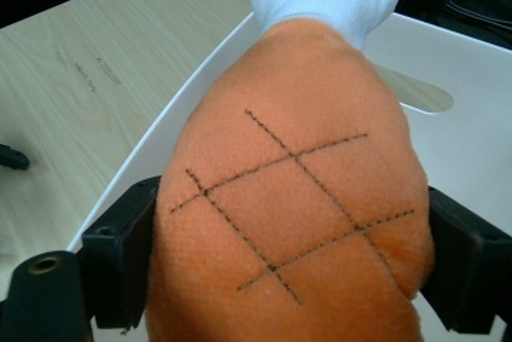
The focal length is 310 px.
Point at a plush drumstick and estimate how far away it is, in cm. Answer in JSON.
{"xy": [292, 260], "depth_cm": 6.4}
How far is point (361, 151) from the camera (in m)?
0.067
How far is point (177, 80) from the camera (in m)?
0.346
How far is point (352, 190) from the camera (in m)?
0.065
